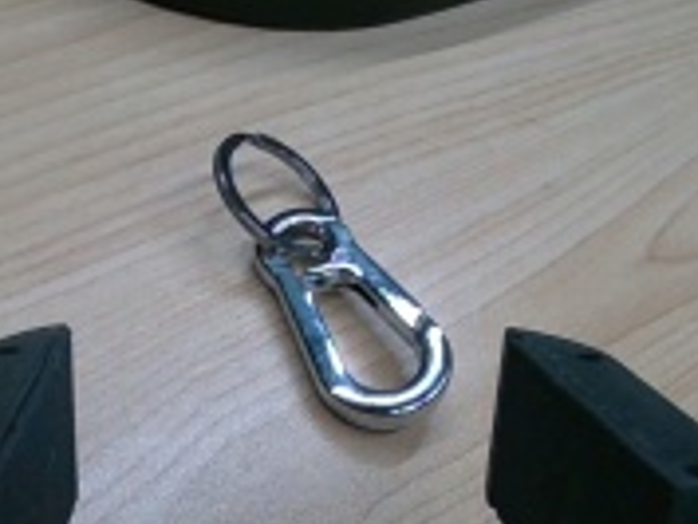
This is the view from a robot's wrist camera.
depth from camera for the surface at [159, 88]
(A) 32.6 centimetres
(B) 11.8 centimetres
(C) 19.6 centimetres
(C)
Which has the lower depth value, the surface at [21, 258] or the surface at [242, 175]?
(A) the surface at [21, 258]
(B) the surface at [242, 175]
(A)
Can you see whether the surface at [214, 380] or the surface at [139, 57] is farther from the camera?
(A) the surface at [139, 57]
(B) the surface at [214, 380]
(A)
depth from camera for the clasp near [337, 289]
(A) 54.6 centimetres
(B) 29.9 centimetres
(C) 8.9 centimetres
(D) 16.3 centimetres
(D)
Quick one: depth of the surface at [234, 328]?
(A) 7.3 centimetres
(B) 15.3 centimetres
(B)
What is the depth value of the surface at [423, 419]?
(A) 15.1 centimetres
(B) 32.6 centimetres
(A)
